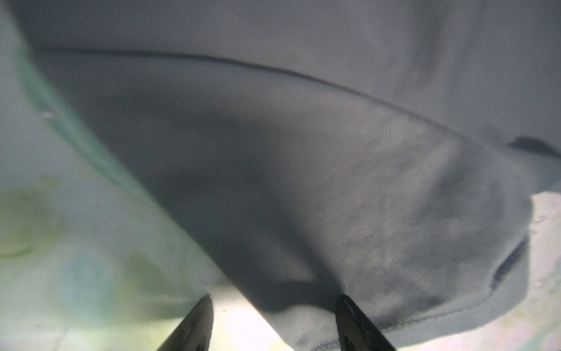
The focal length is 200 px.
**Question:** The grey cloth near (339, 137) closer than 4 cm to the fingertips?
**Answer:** No

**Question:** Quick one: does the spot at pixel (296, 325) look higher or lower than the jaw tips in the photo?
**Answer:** Lower

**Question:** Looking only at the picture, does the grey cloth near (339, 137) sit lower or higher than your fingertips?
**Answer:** Higher

